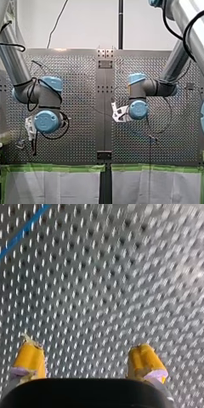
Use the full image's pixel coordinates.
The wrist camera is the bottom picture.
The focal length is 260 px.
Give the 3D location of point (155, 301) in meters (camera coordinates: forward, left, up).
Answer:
(0.347, -0.070, 0.006)

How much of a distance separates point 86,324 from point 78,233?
0.13 meters

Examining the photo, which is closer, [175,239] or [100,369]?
[175,239]

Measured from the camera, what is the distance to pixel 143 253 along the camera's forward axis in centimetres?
32.1

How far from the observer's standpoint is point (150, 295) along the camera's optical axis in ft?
1.13

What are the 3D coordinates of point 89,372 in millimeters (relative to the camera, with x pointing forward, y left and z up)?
(407, 20, -106)

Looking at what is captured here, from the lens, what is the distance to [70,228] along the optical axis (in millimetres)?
315

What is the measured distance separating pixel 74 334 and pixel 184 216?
0.696 feet

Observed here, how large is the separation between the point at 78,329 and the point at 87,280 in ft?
0.25

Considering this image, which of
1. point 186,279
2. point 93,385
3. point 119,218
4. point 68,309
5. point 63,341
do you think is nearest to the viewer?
point 93,385

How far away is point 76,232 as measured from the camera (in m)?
0.32

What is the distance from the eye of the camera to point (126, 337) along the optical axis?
37.4 centimetres

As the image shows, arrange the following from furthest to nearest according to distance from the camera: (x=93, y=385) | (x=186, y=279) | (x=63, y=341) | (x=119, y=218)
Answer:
(x=63, y=341)
(x=186, y=279)
(x=119, y=218)
(x=93, y=385)

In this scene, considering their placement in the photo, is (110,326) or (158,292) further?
(110,326)

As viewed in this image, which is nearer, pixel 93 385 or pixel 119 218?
pixel 93 385

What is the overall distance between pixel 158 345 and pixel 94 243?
6.73 inches

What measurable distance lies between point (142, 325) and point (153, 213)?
0.480 ft

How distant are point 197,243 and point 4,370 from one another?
350 millimetres

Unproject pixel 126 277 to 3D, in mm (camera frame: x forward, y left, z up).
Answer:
(335, -31, 37)

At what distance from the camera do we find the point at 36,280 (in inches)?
13.82

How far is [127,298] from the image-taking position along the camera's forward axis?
34.9 cm

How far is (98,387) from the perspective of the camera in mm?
87

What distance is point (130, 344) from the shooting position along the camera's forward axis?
37.8cm
